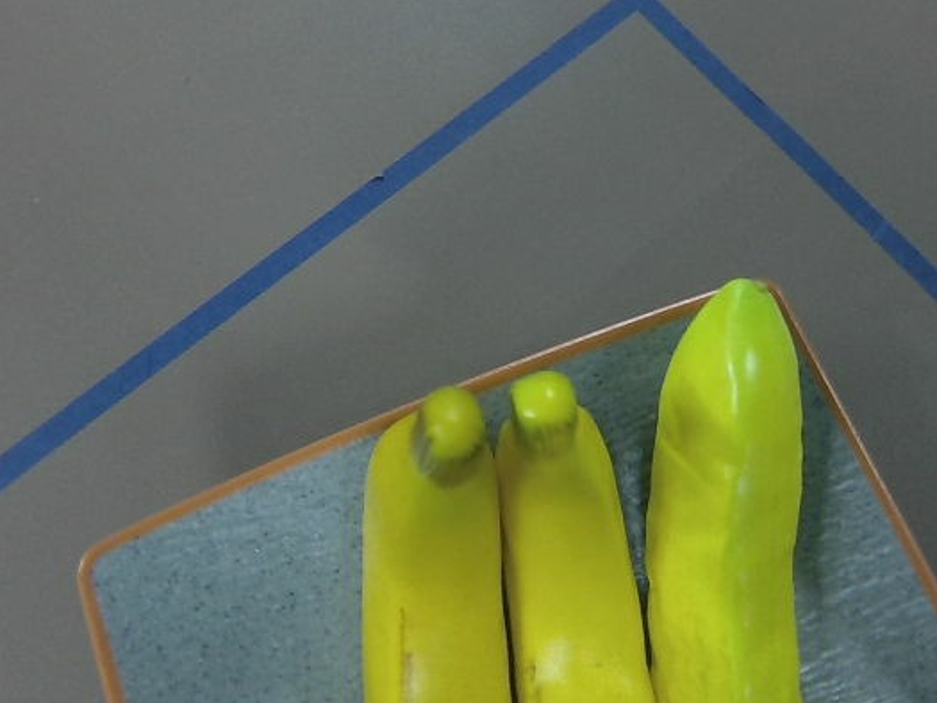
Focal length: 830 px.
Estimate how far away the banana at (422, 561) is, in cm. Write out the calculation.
Real size ~ 3.3 cm
Endpoints: (364, 563), (499, 559)
Size in pixels = sqrt((499 - 364)**2 + (563 - 559)**2) = 135 px
Distance from the camera = focal length * real size / size in pixels = 830 * 3.3 / 135 = 20.3 cm
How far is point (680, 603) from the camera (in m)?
0.21
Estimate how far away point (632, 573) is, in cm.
21.7
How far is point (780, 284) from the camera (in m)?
0.32
